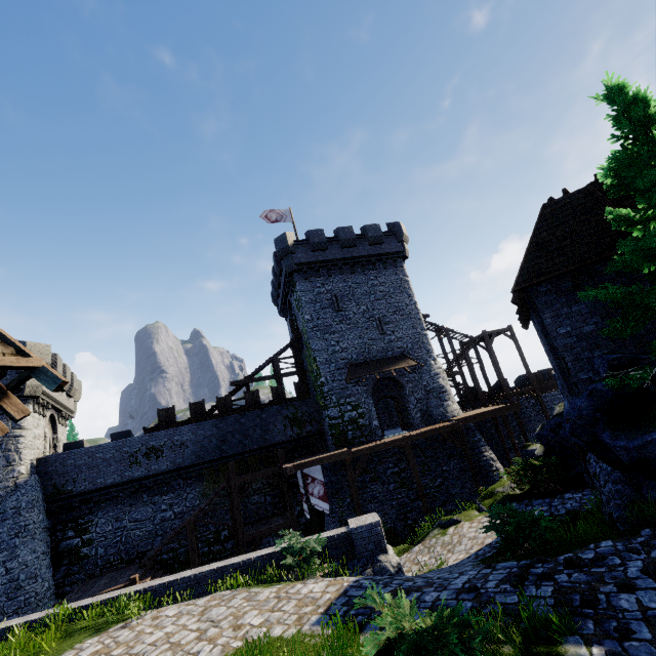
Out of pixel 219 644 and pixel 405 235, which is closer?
pixel 219 644

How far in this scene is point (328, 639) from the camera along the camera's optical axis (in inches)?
208

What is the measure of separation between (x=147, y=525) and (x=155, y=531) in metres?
0.64

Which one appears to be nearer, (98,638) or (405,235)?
(98,638)

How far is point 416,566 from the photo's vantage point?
12.3 metres

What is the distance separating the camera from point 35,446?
1975 centimetres

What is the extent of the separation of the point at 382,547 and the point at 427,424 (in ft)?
50.4

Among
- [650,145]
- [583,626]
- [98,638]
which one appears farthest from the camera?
[650,145]

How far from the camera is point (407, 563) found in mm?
12820

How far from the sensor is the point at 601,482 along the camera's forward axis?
26.4 ft

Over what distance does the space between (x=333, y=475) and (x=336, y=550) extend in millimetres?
11345

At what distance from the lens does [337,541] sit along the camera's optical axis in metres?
10.3

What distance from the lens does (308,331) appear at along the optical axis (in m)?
25.1

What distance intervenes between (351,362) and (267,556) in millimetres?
15710

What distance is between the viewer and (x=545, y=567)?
5953 millimetres

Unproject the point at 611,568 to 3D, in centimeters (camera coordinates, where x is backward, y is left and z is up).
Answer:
(-527, -456, -386)

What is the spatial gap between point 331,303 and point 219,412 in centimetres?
1177

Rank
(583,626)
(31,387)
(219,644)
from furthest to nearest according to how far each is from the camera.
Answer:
1. (31,387)
2. (219,644)
3. (583,626)

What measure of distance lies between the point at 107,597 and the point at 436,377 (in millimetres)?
22108

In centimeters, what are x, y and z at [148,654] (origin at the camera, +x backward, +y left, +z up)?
(-607, 333, -604)

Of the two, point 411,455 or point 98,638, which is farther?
point 411,455

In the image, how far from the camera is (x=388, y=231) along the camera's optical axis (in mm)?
29016

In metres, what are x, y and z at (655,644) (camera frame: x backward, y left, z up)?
(-3.66, -3.65, -3.53)
